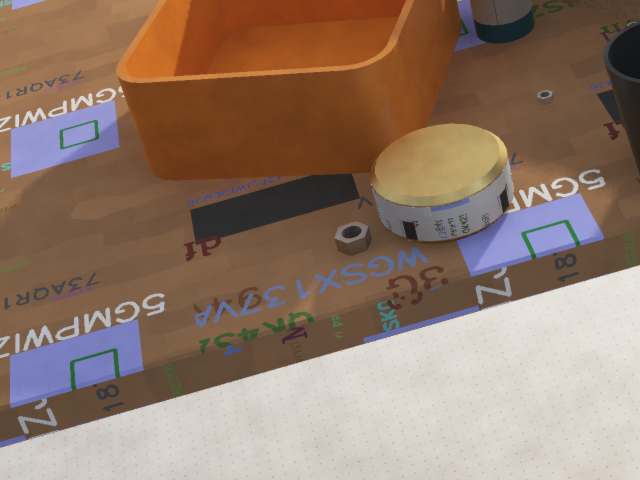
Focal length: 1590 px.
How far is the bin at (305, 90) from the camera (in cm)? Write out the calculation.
Actual size ≈ 21.6 cm
Endpoints: (122, 90), (439, 90)
Apparent size = 439 − 122 = 317 px
Distance = focal length × actual size ÷ apparent size = 1590 × 21.6 ÷ 317 = 108.3 cm
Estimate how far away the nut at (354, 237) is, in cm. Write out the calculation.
Actual size ≈ 2.1 cm
Endpoints: (336, 244), (369, 233)
Apparent size = √((369 − 336)² + (244 − 233)²) = 35 px
Distance = focal length × actual size ÷ apparent size = 1590 × 2.1 ÷ 35 = 95.4 cm
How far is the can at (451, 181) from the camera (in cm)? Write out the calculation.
Actual size ≈ 8.3 cm
Endpoints: (374, 197), (509, 170)
Apparent size = √((509 − 374)² + (197 − 170)²) = 138 px
Distance = focal length × actual size ÷ apparent size = 1590 × 8.3 ÷ 138 = 95.6 cm
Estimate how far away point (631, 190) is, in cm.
95.4
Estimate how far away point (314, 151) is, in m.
1.035
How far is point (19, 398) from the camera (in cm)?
92.8
